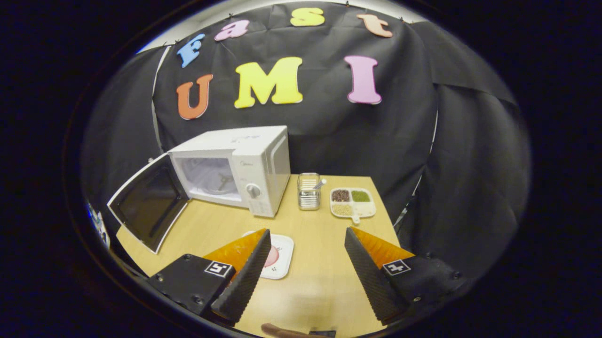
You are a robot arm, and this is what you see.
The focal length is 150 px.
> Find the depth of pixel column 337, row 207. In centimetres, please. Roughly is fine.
50
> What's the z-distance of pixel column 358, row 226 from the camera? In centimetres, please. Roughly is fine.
43
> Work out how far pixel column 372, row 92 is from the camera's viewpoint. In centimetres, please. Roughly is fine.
55
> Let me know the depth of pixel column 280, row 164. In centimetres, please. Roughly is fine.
51
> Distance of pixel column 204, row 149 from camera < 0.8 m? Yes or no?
yes
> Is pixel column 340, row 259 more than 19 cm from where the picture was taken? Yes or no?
yes
